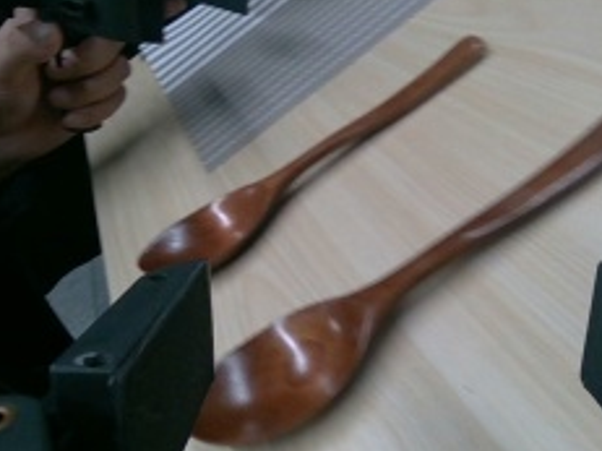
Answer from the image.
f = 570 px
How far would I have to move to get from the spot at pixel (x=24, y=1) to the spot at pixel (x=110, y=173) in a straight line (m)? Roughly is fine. 0.14m
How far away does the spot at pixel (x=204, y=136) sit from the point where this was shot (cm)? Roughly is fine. 36cm
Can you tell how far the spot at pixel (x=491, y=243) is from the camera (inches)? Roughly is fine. 7in
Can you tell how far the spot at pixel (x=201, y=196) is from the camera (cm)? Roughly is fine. 31cm
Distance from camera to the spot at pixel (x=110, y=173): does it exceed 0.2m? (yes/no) yes
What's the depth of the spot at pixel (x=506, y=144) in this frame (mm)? 211mm
